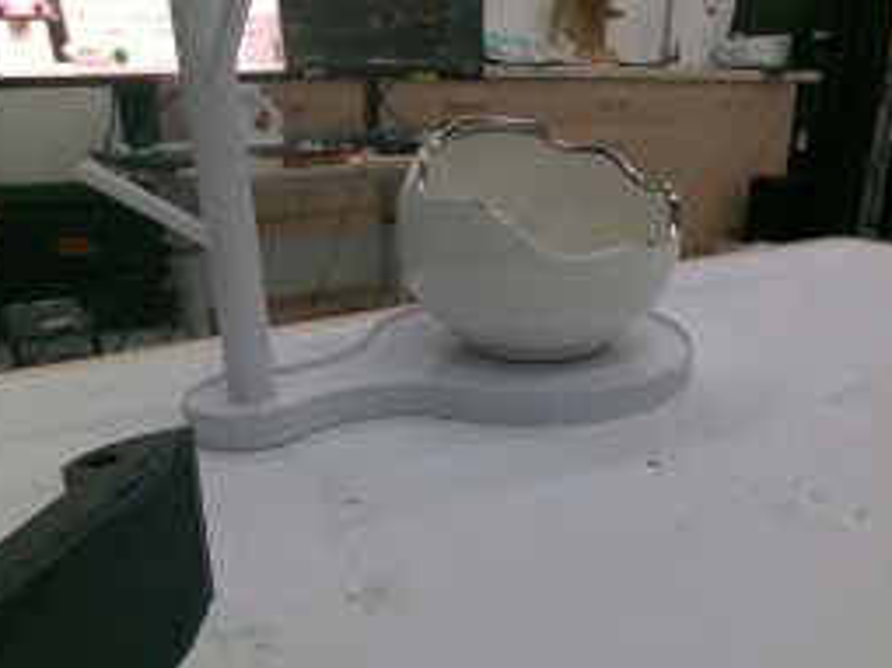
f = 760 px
Teleop here, how wide is the white eggshell-shaped bowl at pixel (582, 236) so I can set the jaws? Tell me briefly.
Answer:
12.8cm, roughly.
